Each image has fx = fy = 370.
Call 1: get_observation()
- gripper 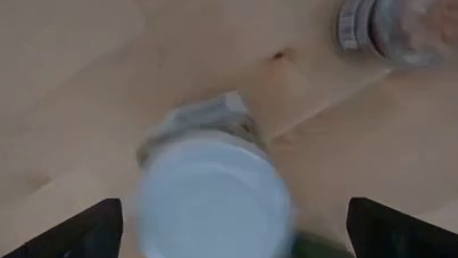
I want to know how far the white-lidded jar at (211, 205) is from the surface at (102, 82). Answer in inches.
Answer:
5.0
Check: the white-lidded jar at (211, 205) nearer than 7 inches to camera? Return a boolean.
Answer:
true
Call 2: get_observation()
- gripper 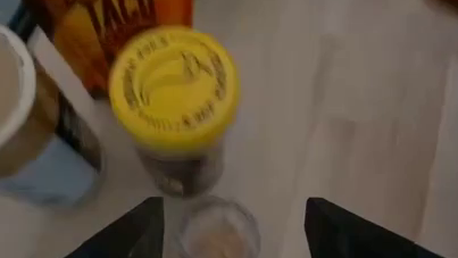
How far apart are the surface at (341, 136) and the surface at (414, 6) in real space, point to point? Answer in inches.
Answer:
7.8
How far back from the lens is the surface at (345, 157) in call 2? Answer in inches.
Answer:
15.7
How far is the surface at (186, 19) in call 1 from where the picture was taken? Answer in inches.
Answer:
7.6
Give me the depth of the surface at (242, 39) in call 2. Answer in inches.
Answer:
17.2
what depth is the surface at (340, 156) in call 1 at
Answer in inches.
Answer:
8.5
